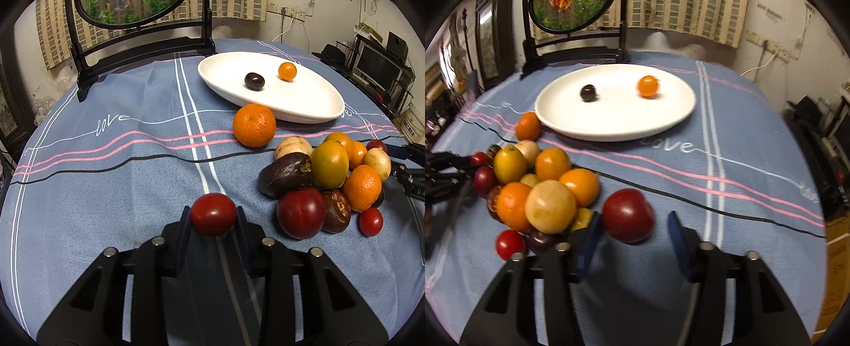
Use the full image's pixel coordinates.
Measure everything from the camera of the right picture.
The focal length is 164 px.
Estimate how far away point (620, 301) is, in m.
0.096
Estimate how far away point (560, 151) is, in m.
0.145
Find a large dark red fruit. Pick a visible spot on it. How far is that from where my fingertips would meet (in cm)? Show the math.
Where the fingertips would meet: at (636, 218), depth ≈ 12.9 cm
Large dark red fruit: at (628, 210), depth ≈ 10.7 cm
Ahead = object depth - fingertip depth = 10.7 - 12.9 = -2.2 cm
Right of the fingertips ≈ -0.6 cm
Down from the fingertips ≈ -1.2 cm
Total distance = √(ahead² + right² + down²) = √((-2.2)² + (-0.6)² + (-1.2)²) = 2.6 cm
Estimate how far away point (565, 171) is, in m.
0.144
